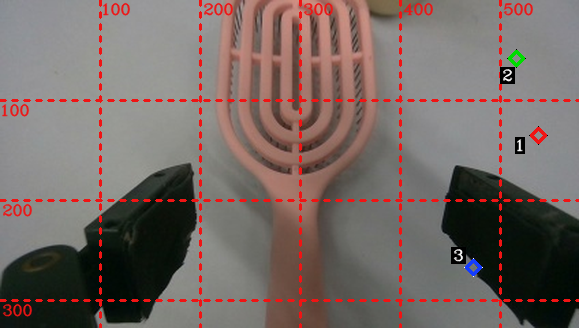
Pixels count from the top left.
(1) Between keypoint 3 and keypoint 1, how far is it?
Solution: approximately 0.09 m
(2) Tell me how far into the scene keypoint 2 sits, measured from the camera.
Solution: approximately 0.18 m
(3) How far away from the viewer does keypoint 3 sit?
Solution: approximately 0.15 m
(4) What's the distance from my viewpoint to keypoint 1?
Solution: approximately 0.17 m
